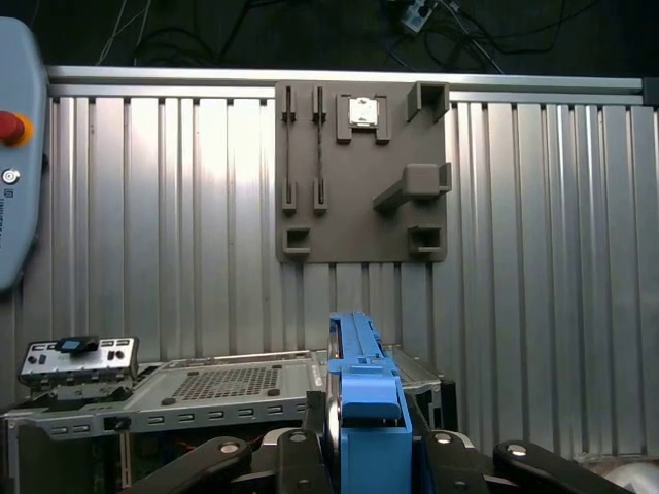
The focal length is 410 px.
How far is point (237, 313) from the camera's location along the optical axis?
478 millimetres

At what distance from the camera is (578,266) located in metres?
0.515

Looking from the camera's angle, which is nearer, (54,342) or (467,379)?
(54,342)

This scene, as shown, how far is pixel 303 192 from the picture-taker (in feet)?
1.573

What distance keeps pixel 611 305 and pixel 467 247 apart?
0.202m

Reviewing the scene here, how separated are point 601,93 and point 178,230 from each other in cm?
56.8

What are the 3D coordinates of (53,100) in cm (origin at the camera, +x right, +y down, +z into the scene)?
(-32.2, -17.7, 47.0)

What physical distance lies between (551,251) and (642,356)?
179mm

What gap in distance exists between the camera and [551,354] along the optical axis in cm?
50.7

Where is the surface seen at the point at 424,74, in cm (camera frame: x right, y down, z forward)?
(11.9, -22.2, 50.8)

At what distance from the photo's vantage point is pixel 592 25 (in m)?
1.413

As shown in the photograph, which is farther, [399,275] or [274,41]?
[274,41]

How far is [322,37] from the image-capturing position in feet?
4.371

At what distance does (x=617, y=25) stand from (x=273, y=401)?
178.5cm

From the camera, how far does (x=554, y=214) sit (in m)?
0.515

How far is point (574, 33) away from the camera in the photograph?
1.407 metres

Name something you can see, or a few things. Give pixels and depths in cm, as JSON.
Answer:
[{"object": "grey holder plate", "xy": [360, 171], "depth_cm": 48.7}, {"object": "disk", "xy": [362, 395], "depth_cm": 10.9}]

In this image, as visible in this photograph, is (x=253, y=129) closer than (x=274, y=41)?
Yes
